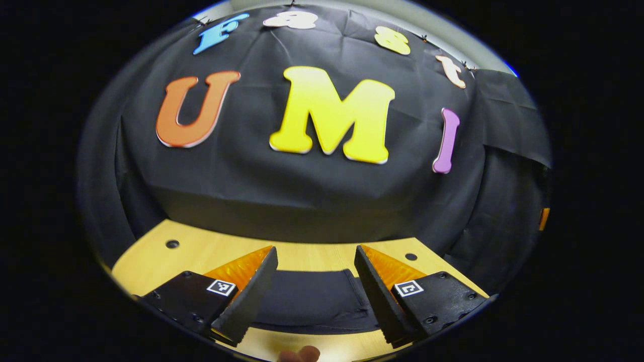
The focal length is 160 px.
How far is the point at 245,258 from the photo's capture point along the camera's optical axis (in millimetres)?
104

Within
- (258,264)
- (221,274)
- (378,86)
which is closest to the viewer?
(221,274)

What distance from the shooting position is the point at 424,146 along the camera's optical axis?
45.7 cm

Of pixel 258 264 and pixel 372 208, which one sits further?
pixel 372 208

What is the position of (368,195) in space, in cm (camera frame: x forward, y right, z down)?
(48.4, 14.4, 4.1)

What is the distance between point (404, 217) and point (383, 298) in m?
0.561

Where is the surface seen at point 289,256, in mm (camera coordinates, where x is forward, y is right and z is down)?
(446, -101, 257)

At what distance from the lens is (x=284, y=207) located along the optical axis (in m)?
0.454

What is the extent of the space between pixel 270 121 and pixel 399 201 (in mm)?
488

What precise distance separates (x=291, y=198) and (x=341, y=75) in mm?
435

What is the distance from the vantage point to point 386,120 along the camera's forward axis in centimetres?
43.3

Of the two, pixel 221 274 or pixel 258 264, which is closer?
pixel 221 274

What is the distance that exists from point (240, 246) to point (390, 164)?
569 mm

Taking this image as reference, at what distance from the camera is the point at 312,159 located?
0.426 meters

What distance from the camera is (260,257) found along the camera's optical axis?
0.110 m

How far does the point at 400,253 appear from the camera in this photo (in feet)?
1.642

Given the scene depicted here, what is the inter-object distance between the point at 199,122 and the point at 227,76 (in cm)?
17.2

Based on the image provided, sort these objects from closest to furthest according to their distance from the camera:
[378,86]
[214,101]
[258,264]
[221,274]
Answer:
[221,274]
[258,264]
[214,101]
[378,86]

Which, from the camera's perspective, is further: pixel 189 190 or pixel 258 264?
pixel 189 190

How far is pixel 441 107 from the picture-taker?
0.432 metres

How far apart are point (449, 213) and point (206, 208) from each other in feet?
3.282

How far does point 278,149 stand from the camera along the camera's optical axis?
1.287 ft

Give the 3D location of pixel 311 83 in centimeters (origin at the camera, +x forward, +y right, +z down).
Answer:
(35.4, -2.8, -30.8)
